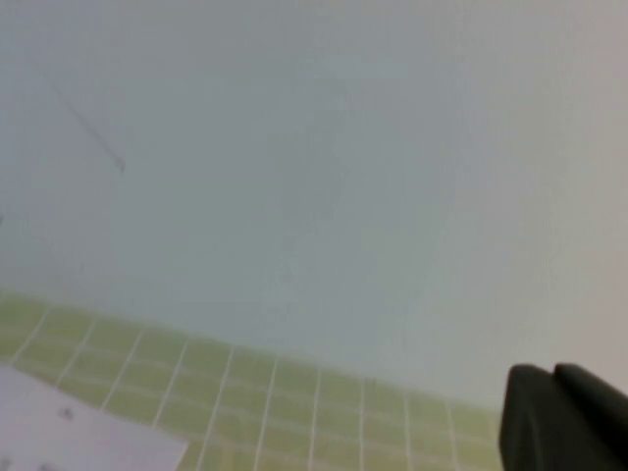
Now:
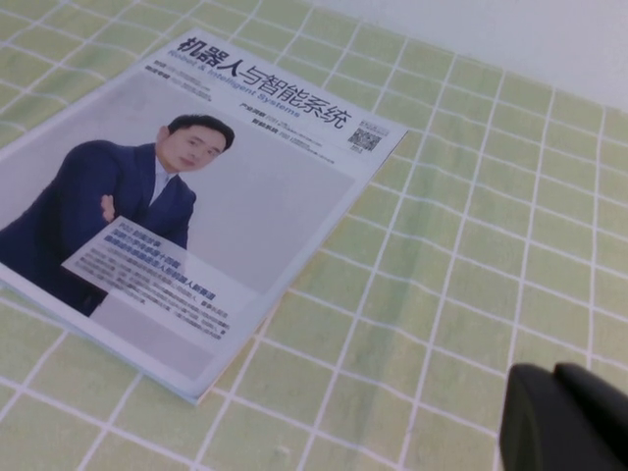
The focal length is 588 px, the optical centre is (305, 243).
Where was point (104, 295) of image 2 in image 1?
out of view
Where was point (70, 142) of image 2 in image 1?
out of view
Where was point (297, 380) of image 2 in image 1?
out of view
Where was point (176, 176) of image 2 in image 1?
out of view
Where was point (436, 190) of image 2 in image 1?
out of view
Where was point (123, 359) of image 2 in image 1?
out of view
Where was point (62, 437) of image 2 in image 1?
out of view
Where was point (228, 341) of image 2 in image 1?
out of view
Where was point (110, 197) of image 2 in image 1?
out of view
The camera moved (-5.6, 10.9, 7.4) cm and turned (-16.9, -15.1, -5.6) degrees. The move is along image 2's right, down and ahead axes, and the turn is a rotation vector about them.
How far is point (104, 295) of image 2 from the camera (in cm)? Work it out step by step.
Match in image 1: out of view, so can't triangulate
Estimated depth ≈ 33.9 cm
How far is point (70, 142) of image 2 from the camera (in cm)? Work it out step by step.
Match in image 1: out of view, so can't triangulate
Estimated depth ≈ 40.9 cm
